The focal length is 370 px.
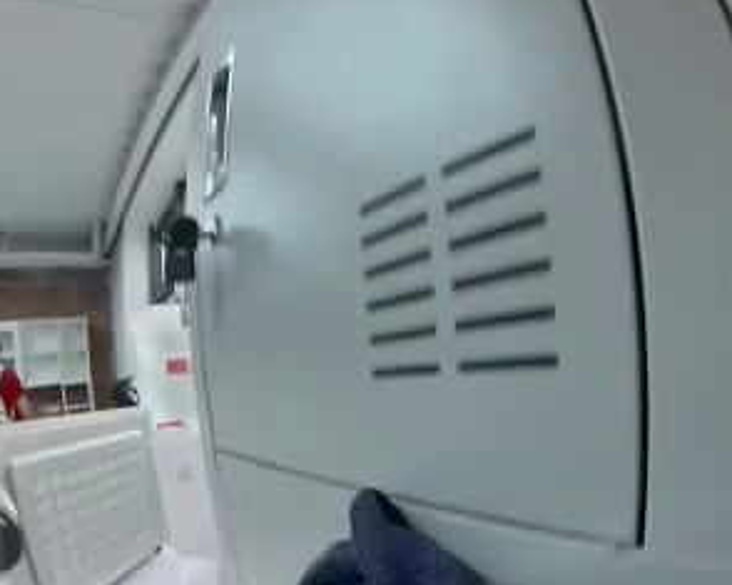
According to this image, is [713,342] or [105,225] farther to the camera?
[105,225]

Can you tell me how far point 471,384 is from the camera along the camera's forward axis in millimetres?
107

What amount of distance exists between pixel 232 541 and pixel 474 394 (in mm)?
253

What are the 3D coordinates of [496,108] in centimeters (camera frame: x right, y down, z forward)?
(3.7, -5.8, 11.1)

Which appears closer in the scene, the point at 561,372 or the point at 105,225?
the point at 561,372

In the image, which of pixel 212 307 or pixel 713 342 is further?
pixel 212 307

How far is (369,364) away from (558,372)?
0.073 meters

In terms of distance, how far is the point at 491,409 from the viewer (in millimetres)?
101

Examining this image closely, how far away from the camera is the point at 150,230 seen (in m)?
3.622

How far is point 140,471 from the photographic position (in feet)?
1.931

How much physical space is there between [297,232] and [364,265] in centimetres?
5.2

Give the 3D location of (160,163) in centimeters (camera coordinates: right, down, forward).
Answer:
(-146.6, -97.2, 269.3)

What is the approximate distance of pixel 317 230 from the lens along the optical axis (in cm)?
17.3

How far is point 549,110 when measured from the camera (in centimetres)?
9.8

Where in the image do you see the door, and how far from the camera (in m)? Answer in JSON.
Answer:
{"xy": [384, 120], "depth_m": 0.148}

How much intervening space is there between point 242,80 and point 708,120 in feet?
0.899

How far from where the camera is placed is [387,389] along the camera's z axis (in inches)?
5.26

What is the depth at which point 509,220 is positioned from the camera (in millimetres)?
104
